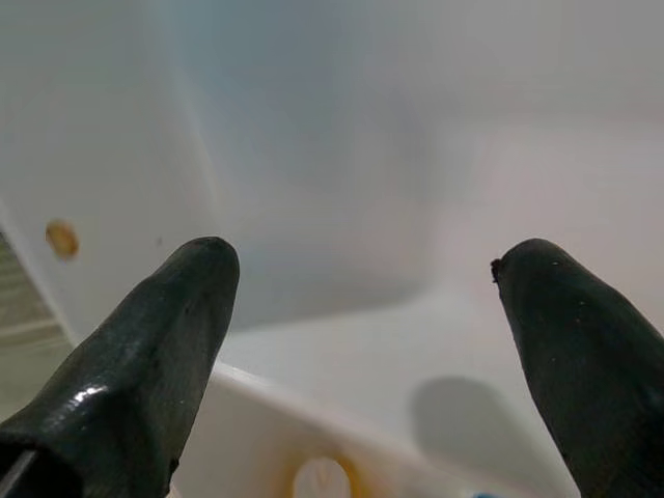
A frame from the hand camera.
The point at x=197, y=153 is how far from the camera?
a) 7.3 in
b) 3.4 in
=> a
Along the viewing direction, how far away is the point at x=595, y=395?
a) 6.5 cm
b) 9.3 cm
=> a
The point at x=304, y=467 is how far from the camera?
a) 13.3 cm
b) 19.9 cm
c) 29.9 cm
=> c
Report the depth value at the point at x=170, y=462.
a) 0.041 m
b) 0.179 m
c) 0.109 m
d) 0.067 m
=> d
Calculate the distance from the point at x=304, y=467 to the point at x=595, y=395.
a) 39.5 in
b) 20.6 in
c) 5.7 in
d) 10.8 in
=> d
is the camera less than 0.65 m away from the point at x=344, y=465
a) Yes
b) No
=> a
